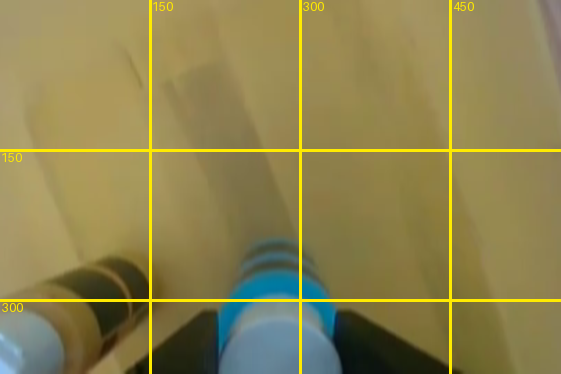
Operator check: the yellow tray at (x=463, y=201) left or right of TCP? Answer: right
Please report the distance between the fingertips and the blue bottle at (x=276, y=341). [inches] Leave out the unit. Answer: 0.6
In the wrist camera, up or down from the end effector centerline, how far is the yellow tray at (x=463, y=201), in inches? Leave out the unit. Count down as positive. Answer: -0.4
